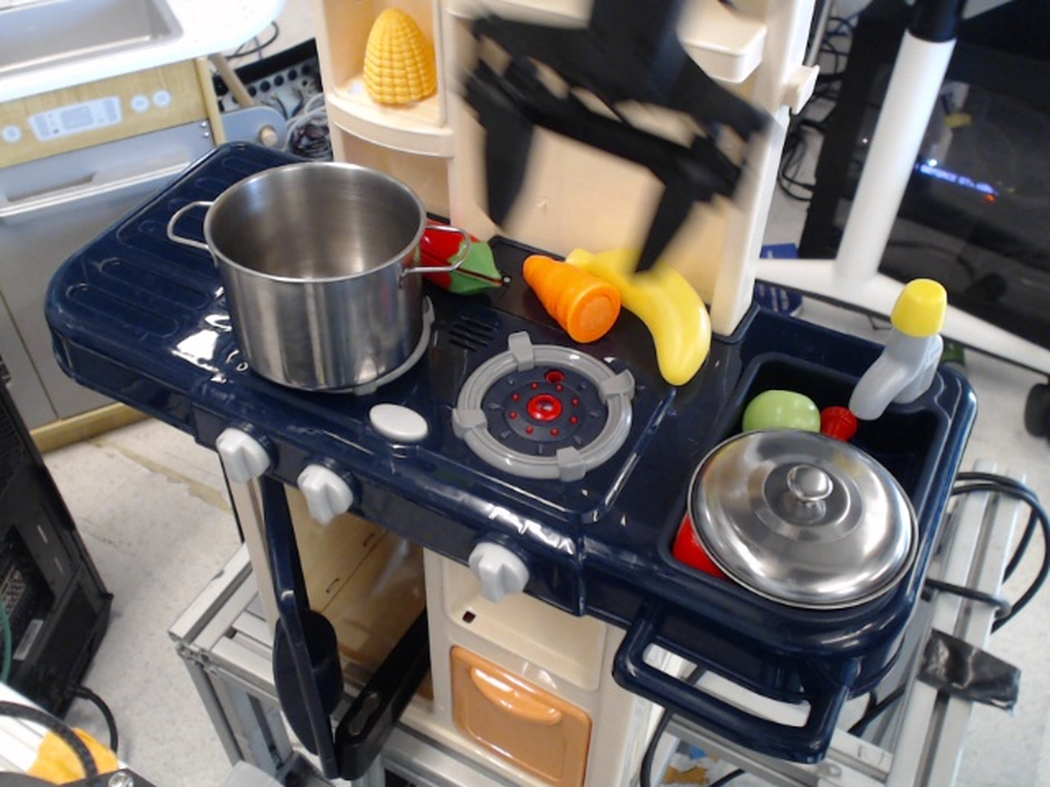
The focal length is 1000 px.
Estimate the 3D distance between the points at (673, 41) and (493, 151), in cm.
7.3
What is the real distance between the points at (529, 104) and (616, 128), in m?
0.03
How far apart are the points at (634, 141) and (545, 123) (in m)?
0.03
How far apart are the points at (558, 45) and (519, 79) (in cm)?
1.7
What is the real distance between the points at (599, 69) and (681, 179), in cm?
4.4
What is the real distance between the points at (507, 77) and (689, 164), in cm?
6.7
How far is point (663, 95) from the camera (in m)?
0.32
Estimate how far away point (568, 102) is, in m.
0.34
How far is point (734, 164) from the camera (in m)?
0.33
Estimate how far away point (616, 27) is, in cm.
30.0
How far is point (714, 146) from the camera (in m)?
0.32
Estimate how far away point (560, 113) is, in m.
0.33
